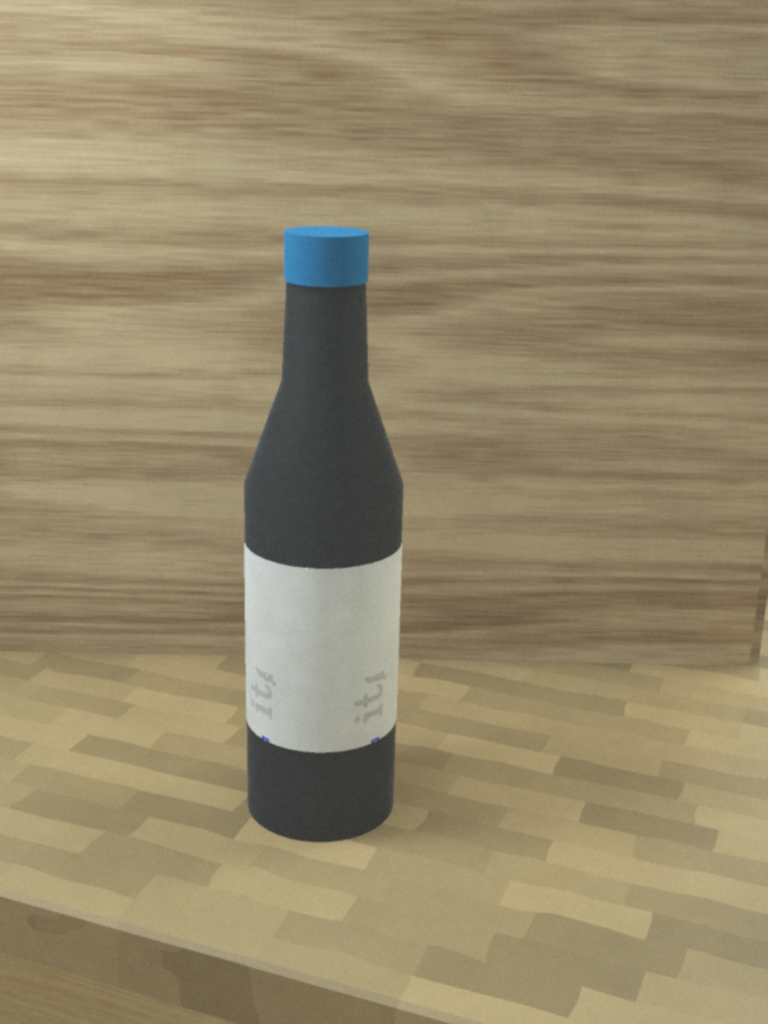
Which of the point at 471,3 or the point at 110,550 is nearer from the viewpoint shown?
the point at 471,3

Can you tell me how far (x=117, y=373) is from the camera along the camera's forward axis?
60.3 centimetres

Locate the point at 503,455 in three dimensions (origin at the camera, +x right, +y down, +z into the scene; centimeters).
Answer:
(5.8, -2.7, 61.8)

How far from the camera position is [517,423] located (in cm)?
61.3

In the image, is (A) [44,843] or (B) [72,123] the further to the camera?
(B) [72,123]

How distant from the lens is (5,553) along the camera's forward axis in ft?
2.077

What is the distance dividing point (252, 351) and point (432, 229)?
0.101 metres

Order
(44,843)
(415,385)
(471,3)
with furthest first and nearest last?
(415,385)
(471,3)
(44,843)

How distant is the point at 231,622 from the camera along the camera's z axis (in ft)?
2.121

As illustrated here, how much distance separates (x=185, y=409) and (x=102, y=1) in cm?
18.2

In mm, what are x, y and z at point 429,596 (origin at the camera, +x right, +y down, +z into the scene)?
(23, 42, 642)

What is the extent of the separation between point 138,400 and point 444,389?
0.145 m

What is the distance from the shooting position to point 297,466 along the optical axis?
0.456 metres

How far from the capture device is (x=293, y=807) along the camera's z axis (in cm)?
49.7

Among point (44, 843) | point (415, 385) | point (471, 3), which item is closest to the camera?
point (44, 843)

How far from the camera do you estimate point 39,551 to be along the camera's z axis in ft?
2.076

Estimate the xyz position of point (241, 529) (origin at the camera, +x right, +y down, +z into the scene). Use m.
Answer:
(-0.070, 0.009, 0.630)

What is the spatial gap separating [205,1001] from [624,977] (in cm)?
14.4

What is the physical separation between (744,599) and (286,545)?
11.21 inches

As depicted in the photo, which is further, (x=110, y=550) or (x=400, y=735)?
(x=110, y=550)

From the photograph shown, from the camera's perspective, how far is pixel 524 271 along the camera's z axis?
0.589 m

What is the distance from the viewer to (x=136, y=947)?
1.477 ft

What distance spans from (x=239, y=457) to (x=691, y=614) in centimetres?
24.0
